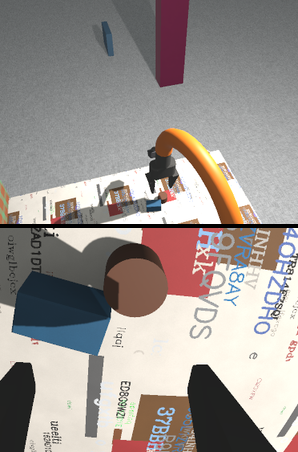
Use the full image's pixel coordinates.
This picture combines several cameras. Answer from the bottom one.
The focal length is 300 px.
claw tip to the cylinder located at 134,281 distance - 66 mm.
